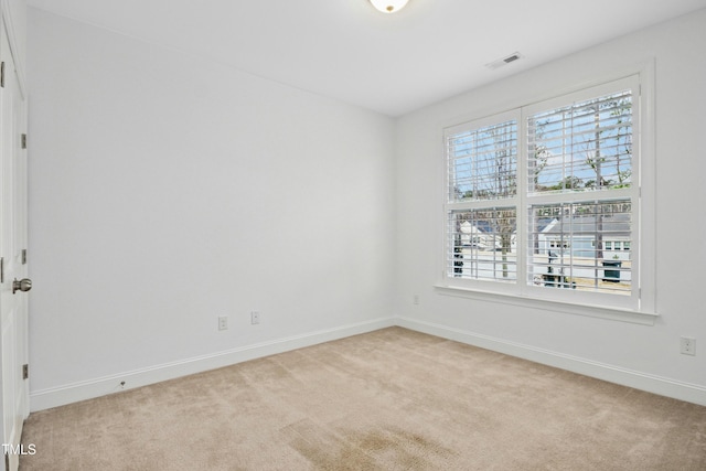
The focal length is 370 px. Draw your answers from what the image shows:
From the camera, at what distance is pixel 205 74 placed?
10.4 ft

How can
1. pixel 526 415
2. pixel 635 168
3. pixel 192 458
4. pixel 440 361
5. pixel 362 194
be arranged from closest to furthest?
pixel 192 458 < pixel 526 415 < pixel 635 168 < pixel 440 361 < pixel 362 194

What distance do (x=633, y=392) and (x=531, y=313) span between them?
924 mm

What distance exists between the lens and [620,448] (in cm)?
199

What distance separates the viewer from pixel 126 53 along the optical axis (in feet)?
9.17

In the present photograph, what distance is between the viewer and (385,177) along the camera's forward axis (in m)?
4.68

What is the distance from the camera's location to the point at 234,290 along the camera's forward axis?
335cm

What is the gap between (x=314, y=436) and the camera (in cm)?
212

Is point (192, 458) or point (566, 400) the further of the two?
point (566, 400)

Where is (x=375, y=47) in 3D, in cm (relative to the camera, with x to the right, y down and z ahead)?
(19, -154, 302)

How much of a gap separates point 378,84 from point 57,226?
299 cm

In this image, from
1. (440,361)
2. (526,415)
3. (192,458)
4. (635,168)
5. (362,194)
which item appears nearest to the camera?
(192,458)

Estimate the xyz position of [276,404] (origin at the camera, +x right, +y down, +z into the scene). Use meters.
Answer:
(-0.53, 1.16, 2.52)

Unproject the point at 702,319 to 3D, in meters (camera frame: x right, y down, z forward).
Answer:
(2.39, 0.57, 2.51)

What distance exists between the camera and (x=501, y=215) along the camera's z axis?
12.1ft

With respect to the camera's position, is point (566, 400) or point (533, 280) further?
point (533, 280)

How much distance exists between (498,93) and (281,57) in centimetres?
213

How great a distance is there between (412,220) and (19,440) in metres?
3.86

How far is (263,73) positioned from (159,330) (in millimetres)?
2448

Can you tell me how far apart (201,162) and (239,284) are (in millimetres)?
1130

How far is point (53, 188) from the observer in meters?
2.50

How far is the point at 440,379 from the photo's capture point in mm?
2941

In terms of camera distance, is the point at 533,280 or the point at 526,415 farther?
the point at 533,280
